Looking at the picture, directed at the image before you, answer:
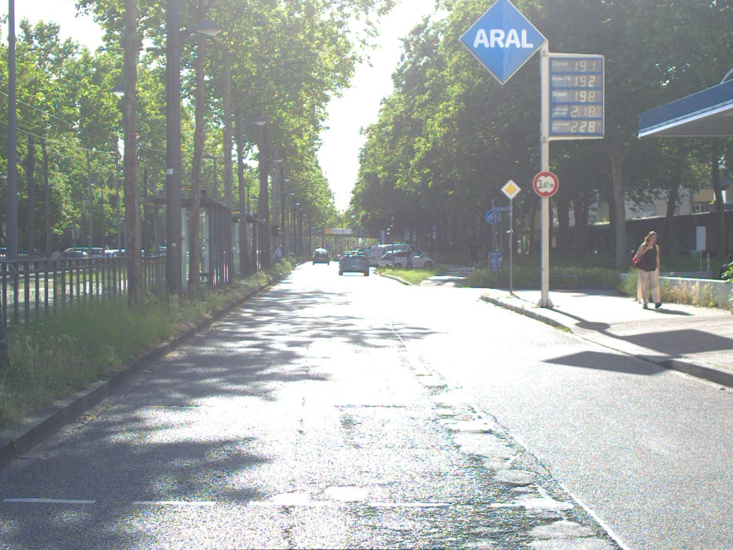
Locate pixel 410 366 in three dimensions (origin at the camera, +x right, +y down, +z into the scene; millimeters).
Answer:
(556, 1163, 19989)

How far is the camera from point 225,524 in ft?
28.2

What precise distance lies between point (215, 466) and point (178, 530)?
2431mm

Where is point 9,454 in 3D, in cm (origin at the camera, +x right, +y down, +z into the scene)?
(-243, 121, 1064)

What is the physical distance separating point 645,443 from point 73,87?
2668 inches

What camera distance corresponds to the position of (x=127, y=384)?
53.9 feet

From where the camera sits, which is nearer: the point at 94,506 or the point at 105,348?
the point at 94,506

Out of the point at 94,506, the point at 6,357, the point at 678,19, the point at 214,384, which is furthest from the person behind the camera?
the point at 678,19

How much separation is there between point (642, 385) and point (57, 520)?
34.2 ft

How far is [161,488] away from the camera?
9864 mm

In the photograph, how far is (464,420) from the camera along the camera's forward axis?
46.1 feet

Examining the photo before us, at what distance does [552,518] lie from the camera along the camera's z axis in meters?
8.96

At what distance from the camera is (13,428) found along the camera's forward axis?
38.1 ft

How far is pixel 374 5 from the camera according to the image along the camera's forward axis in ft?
168

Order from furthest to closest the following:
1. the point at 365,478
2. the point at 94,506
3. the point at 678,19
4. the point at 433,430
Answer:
the point at 678,19 > the point at 433,430 > the point at 365,478 > the point at 94,506

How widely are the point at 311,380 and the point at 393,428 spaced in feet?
16.3

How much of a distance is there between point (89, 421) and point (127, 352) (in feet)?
16.7

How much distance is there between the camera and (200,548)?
26.0 ft

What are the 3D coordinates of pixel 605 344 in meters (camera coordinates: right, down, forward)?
(3.93, 1.13, 25.84)

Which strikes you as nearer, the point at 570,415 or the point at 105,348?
the point at 570,415

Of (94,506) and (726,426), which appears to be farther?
(726,426)

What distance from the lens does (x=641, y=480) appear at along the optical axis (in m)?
10.5

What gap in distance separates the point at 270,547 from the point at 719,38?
54.1 metres
